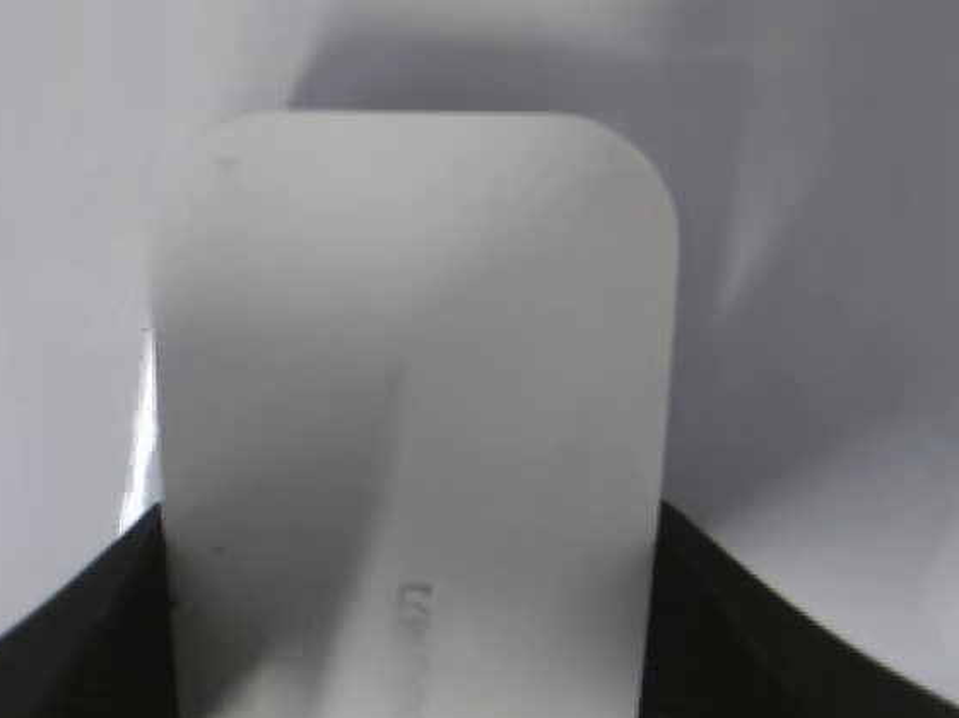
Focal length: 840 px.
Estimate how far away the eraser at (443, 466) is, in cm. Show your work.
True size ≈ 5.8 cm
Opposite edges: (163, 466), (660, 466)
Size in pixels = 660 - 163 = 497 px
Depth = focal length × true size / size in pixels = 840 × 5.8 / 497 = 9.8 cm
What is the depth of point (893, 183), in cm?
10.9
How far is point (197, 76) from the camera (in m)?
0.132
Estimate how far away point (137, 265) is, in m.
0.146
